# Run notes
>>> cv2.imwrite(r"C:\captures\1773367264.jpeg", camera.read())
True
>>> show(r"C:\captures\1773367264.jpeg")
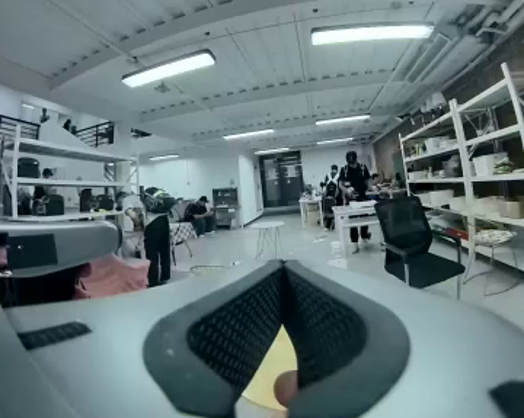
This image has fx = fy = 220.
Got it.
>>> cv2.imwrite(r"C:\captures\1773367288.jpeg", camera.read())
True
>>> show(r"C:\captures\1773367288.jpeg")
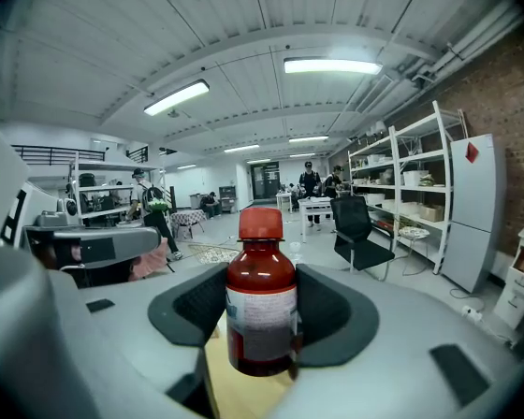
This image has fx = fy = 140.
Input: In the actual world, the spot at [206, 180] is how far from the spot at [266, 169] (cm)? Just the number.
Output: 222
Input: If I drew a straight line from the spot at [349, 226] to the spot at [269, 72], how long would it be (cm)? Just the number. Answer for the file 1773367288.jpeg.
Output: 243
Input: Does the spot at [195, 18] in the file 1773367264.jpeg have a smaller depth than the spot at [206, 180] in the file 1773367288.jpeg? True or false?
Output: True
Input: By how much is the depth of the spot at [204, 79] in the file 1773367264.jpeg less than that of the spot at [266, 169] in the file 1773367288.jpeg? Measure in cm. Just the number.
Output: 206
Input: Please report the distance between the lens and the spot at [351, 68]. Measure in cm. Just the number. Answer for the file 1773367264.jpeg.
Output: 269
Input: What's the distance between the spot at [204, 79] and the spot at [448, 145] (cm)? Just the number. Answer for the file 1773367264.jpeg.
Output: 365
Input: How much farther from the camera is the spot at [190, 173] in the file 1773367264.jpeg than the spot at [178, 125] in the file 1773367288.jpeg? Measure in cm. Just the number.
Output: 250
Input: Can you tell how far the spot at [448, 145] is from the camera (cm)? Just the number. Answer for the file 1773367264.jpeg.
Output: 224
